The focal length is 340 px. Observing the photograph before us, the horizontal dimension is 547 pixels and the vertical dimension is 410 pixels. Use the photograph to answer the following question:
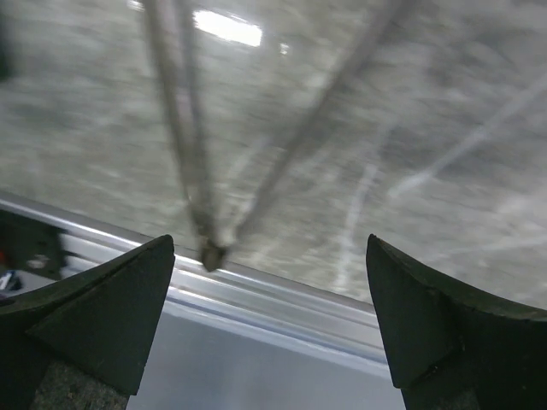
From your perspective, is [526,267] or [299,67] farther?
[526,267]

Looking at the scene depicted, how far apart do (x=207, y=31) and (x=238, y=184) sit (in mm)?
91

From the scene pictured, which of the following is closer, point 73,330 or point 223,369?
point 73,330

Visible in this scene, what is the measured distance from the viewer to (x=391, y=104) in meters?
0.167

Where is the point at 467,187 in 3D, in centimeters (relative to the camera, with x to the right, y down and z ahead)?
(10.5, -0.9, 18.7)

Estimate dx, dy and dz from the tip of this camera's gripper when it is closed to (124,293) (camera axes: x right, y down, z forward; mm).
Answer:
(-44, 10, -45)

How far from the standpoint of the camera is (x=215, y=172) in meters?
0.214

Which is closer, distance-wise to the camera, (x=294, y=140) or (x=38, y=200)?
(x=294, y=140)

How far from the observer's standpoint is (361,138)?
0.181 meters

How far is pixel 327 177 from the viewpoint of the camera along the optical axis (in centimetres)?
20.0

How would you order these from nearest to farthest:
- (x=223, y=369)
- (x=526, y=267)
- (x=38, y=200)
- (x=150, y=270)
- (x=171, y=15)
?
(x=150, y=270) < (x=171, y=15) < (x=526, y=267) < (x=38, y=200) < (x=223, y=369)

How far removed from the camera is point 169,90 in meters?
0.184

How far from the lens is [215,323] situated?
32.5 cm

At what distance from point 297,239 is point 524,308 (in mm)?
170

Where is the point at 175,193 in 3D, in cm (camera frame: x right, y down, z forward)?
(-7.2, -0.7, 23.1)

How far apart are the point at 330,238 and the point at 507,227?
0.351 feet

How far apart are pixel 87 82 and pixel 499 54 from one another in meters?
0.211

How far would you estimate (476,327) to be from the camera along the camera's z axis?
65 millimetres

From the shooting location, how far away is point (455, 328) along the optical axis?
73 millimetres

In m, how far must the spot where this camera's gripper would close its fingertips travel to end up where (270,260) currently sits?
0.110

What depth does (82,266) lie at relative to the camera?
0.308 meters

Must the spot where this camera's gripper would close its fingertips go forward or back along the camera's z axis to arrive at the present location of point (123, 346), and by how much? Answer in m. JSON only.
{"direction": "back", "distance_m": 0.045}

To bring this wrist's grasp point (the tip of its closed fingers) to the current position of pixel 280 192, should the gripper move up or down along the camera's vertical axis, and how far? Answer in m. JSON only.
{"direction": "up", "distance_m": 0.025}

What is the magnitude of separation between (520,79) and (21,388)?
20.2 centimetres

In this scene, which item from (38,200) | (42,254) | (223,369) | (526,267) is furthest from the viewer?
(223,369)

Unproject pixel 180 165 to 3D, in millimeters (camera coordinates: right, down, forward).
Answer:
(-64, -24, 215)
